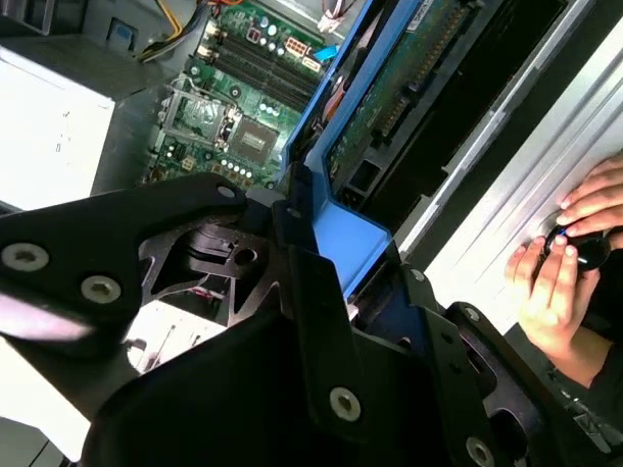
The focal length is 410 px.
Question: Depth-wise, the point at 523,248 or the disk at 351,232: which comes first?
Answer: Should be the disk at 351,232.

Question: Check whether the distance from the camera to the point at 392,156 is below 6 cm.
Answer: No.

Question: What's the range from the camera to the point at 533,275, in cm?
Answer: Its depth is about 49.0 cm.

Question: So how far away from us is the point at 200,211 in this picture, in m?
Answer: It's 0.097 m away.

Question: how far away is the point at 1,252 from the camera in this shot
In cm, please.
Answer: Close to 6.3 cm.

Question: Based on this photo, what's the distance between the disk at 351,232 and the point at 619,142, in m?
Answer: Around 0.468 m, point to point.

